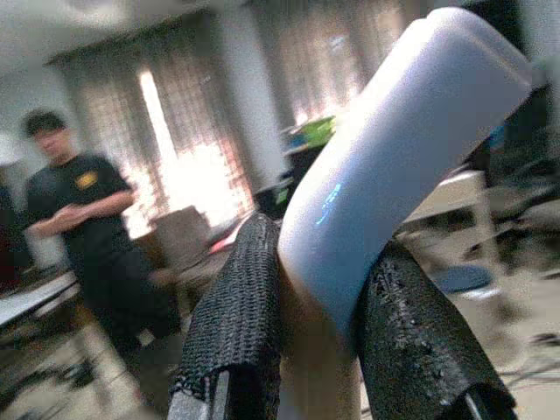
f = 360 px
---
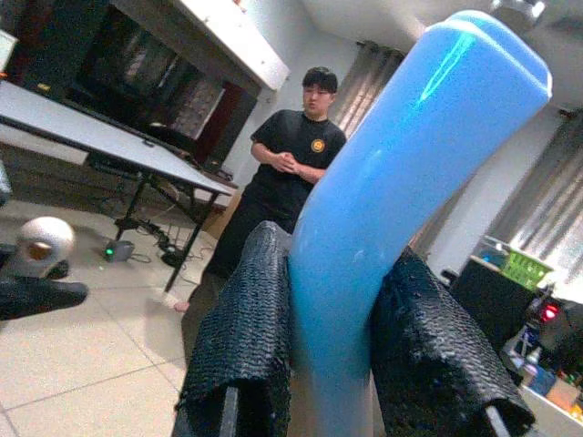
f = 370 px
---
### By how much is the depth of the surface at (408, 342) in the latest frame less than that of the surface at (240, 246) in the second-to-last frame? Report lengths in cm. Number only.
2.2

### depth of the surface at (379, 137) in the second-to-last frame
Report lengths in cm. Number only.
7.1

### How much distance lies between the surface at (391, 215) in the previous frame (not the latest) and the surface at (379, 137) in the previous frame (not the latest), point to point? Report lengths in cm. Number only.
1.6

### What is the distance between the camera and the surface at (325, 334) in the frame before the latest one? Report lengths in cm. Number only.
7.8

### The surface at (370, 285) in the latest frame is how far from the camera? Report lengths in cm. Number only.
7.5

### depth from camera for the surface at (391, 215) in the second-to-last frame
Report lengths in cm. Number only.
7.2

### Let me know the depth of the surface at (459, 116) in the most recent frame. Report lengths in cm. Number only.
6.9

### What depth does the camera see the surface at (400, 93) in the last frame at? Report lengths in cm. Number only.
7.4

